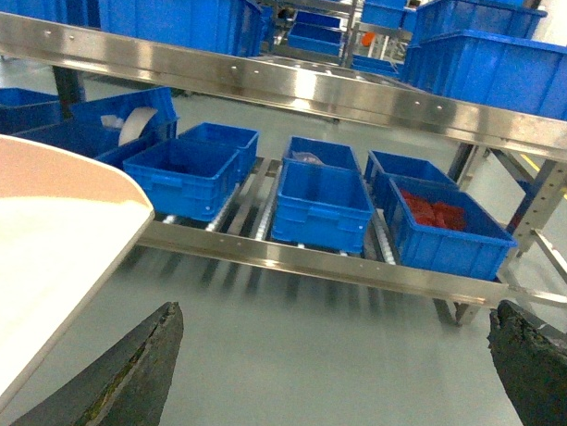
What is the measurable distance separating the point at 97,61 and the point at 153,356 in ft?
3.603

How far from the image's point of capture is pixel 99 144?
1725 millimetres

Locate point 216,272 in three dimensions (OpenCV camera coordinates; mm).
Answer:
(-298, 270, 1668)

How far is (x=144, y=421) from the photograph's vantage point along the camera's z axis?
0.263 feet

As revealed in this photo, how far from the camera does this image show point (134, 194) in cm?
29.8

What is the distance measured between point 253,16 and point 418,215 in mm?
972

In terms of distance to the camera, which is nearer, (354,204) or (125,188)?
(125,188)

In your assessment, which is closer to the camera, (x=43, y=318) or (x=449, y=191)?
(x=43, y=318)

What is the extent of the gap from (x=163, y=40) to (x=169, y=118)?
1153 millimetres

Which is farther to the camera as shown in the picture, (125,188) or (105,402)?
(125,188)

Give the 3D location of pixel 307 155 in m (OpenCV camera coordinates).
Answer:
(0.126, -0.300, 1.943)

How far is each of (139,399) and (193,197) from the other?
1262 mm

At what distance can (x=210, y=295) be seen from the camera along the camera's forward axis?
154.3 cm

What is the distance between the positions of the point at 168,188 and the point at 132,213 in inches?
41.50

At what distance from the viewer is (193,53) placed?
94.0 cm

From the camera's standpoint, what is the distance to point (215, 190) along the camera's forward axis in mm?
1313

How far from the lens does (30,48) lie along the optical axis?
0.992 meters

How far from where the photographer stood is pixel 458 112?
94.4 centimetres

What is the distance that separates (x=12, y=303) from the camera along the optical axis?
0.747 feet

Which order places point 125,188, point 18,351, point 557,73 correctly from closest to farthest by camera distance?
point 18,351 < point 125,188 < point 557,73

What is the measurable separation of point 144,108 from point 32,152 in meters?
1.532

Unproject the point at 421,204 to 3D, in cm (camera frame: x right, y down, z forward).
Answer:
(60.6, -3.8, 161.7)

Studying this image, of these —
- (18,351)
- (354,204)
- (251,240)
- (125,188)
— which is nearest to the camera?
(18,351)
